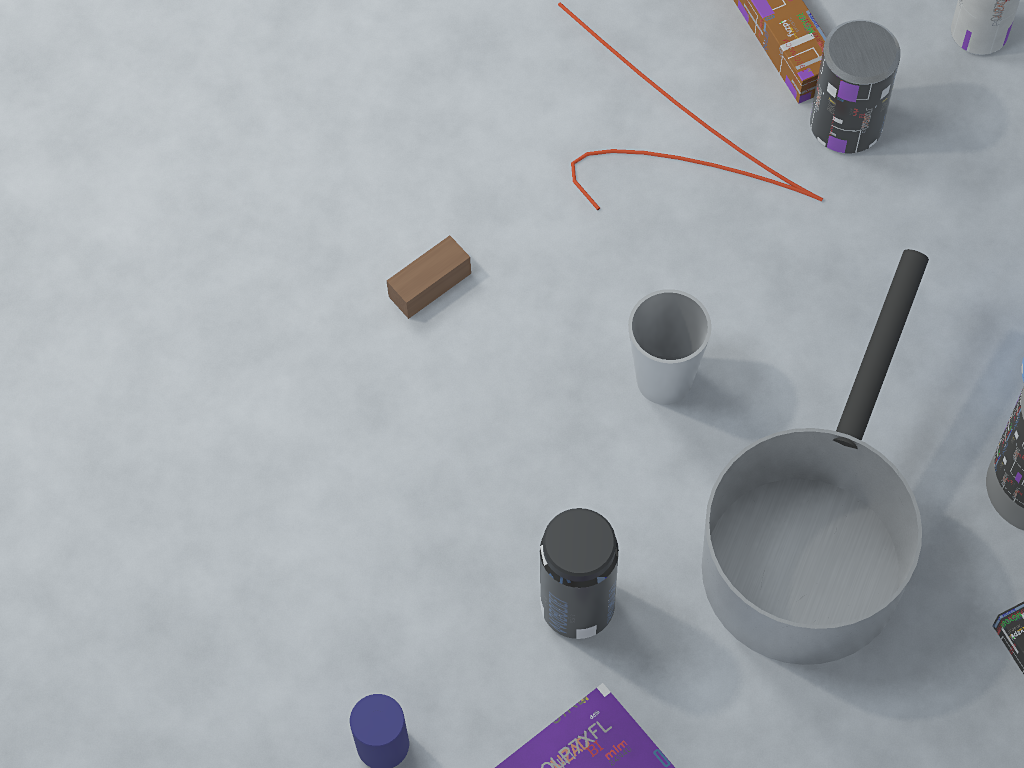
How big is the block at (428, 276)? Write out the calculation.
Physical span ≈ 7.6 cm
Edge pixels: (394, 302), (464, 251)
Apparent span = √((464 − 394)² + (302 − 251)²) = 87 px
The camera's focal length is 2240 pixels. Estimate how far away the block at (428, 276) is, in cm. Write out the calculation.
Depth = focal length × physical span ÷ apparent span = 2240 × 7.6 ÷ 87 = 195.7 cm
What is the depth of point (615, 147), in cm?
202.6
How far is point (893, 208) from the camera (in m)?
1.994
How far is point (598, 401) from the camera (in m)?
1.917
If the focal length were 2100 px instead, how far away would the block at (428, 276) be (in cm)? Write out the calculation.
Depth = focal length × physical span ÷ apparent span = 2100 × 7.6 ÷ 87 = 183.4 cm
